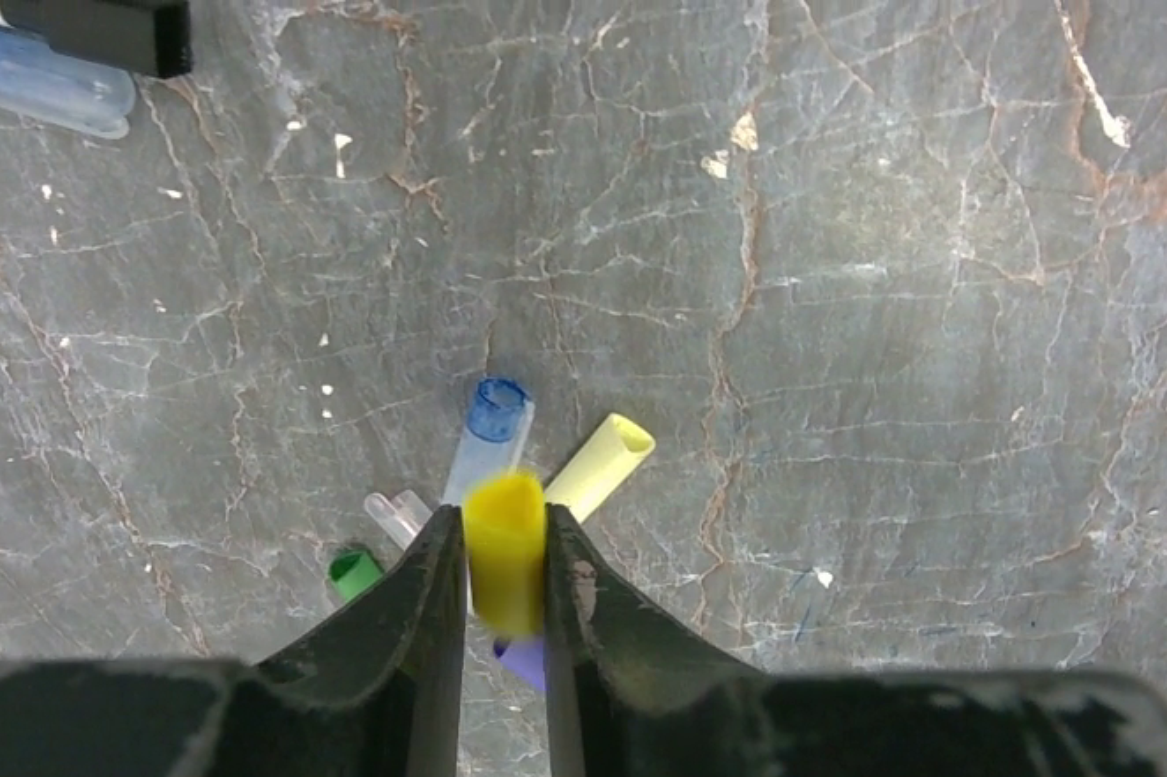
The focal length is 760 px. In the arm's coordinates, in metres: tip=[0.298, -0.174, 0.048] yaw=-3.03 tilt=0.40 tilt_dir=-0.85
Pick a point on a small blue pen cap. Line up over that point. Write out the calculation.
Small blue pen cap: at (498, 404)
Going straight down, the gripper lands at: (502, 520)
Offset right in the image ≈ -0.008 m
Offset up in the image ≈ 0.008 m
Image right, in the arm's axes = (cos(yaw), sin(yaw)) = (cos(-3.03), sin(-3.03)) = (-0.994, -0.111)
Image up, in the arm's axes = (-sin(yaw), cos(yaw)) = (0.111, -0.994)
Move = offset right × image right + offset up × image up = -0.008 × (-0.994, -0.111) + 0.008 × (0.111, -0.994) = (0.009, -0.007) m
New position = tip + move = (0.298, -0.174) + (0.009, -0.007) = (0.307, -0.181) m
Distance to move = √(0.009² + (-0.007)²) = 0.011 m
Lined up already (within 0.02 m)? 0.011 < 0.02, so yes
